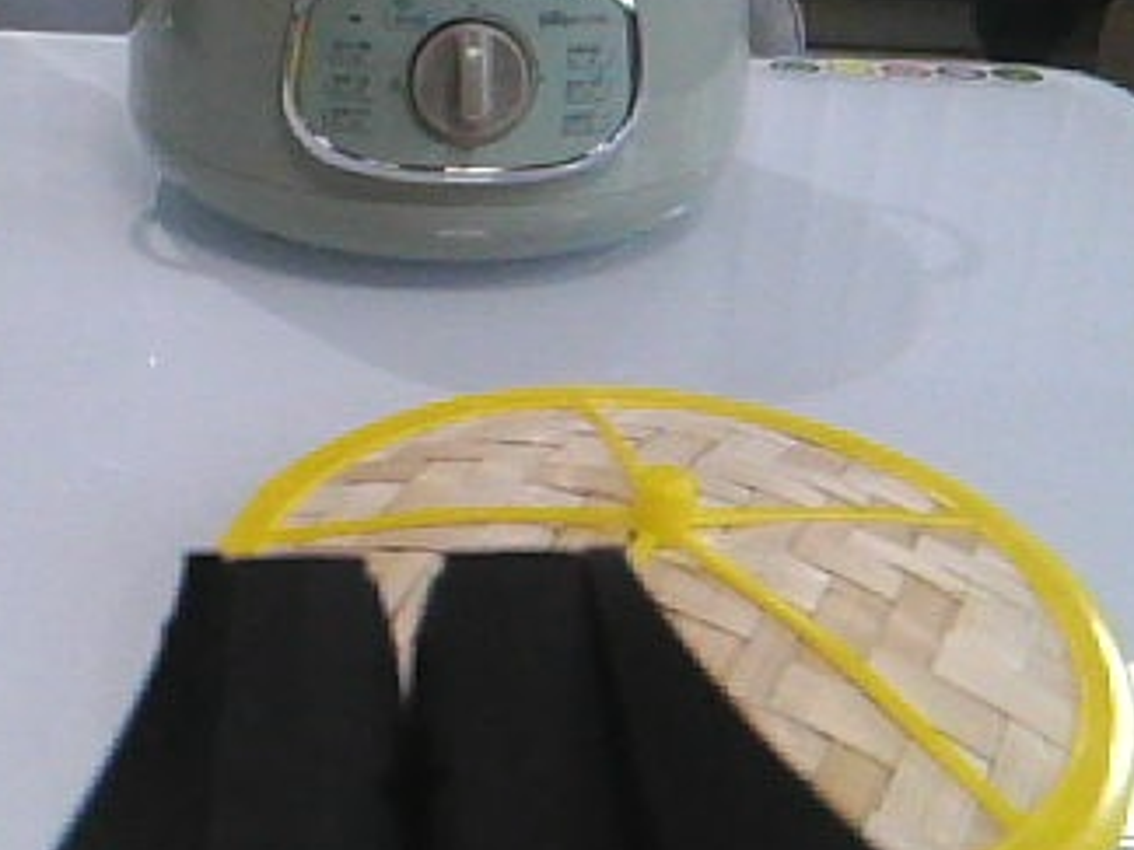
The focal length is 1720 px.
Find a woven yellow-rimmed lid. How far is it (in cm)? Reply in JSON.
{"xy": [894, 631], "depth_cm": 39.0}
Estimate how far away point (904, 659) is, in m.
0.382
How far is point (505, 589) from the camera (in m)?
0.112
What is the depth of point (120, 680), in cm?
41.5
